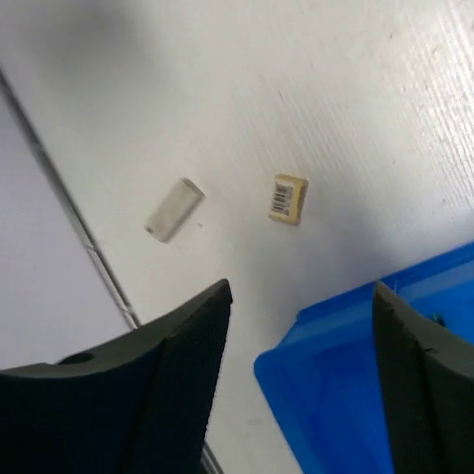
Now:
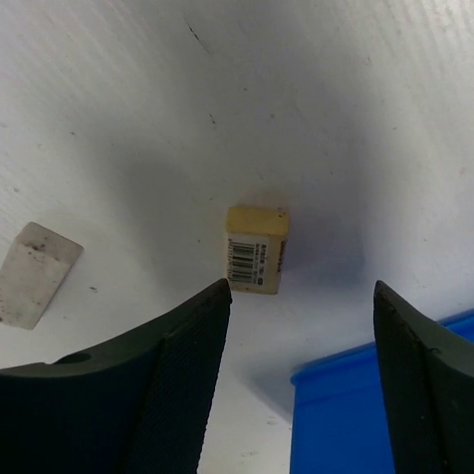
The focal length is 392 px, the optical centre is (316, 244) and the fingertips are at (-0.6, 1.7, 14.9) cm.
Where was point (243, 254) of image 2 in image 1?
[280, 192]
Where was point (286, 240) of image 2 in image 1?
[305, 187]
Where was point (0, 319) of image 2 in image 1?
[151, 230]
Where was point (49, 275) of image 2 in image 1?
[186, 202]
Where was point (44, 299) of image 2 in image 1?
[178, 220]
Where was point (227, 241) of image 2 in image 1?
[274, 183]
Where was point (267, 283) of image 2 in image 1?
[291, 214]
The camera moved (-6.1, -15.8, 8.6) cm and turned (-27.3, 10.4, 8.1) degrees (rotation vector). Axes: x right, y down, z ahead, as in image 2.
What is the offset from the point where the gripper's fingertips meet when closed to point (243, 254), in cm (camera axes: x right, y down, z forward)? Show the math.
Match in image 1: (280, 192)
Lens distortion: small
With the camera's turn undone = (280, 192) rotated by (27.3, -10.4, -8.1) degrees = (165, -22)
Disparity in y = -22 − 254 = -276 px
Pixels from centre = -22 − 244 = -266 px
Depth = (focal length × move down − pixels from centre × move ahead) / disparity = (392 × (-15.8) − (-266) × 8.6) / (-276) = (-6193.6 − (-2287.6)) / (-276) = -3906 / (-276) = 14.2 cm
Right of the camera = (x − centre x) × depth / focal length = (243 − 316) × 14.2 / 392 = -2.6 cm
Down from the camera = (y − centre y) × depth / focal length = (254 − 244) × 14.2 / 392 = 0.4 cm
From the fingertips = (right, down, depth) − fingertips = (-2.6, 0.4, 14.2) − (-0.6, 1.7, 14.9) = (-2.0, -1.3, -0.7) cm
Between the fingers? maybe
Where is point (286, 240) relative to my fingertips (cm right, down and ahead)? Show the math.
Match in image 1: (305, 187)
Lens distortion: small
With the camera's turn undone = (305, 187) rotated by (27.3, -10.4, -8.1) degrees = (195, -32)
Disparity in y = -32 − 240 = -272 px
Pixels from centre = -32 − 244 = -276 px
Depth = (focal length × move down − pixels from centre × move ahead) / disparity = (392 × (-15.8) − (-276) × 8.6) / (-272) = (-6193.6 − (-2373.6)) / (-272) = -3820 / (-272) = 14.0 cm
Right of the camera = (x − centre x) × depth / focal length = (286 − 316) × 14.0 / 392 = -1.1 cm
Down from the camera = (y − centre y) × depth / focal length = (240 − 244) × 14.0 / 392 = -0.1 cm
From the fingertips = (right, down, depth) − fingertips = (-1.1, -0.1, 14.0) − (-0.6, 1.7, 14.9) = (-0.5, -1.8, -0.9) cm
Between the fingers? no
